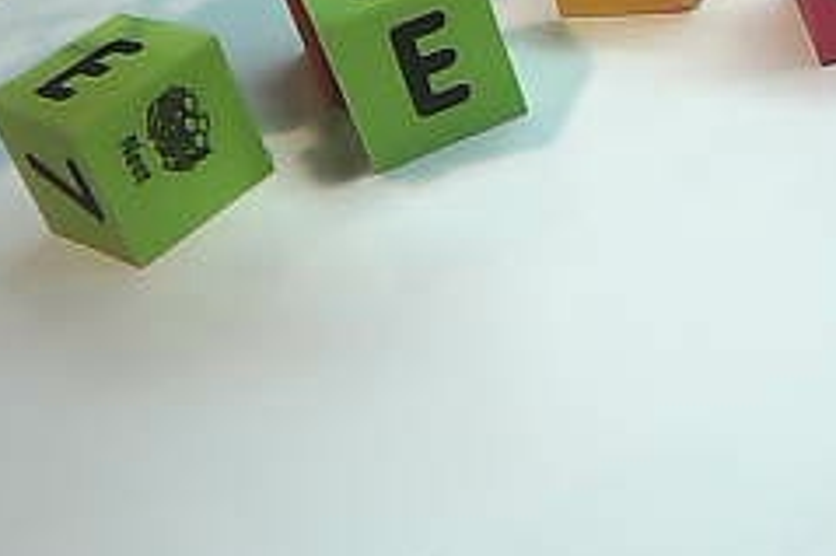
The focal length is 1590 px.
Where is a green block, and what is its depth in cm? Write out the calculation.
Location: (127, 131)
Edge pixels: (36, 197), (233, 77)
Size in pixels = √((233 - 36)² + (197 - 77)²) = 231 px
Physical size ≈ 6.8 cm
Distance from the camera = focal length × physical size / size in pixels = 1590 × 6.8 / 231 = 46.8 cm
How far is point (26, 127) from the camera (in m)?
0.45
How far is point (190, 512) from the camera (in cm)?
36.0
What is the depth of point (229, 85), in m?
0.47
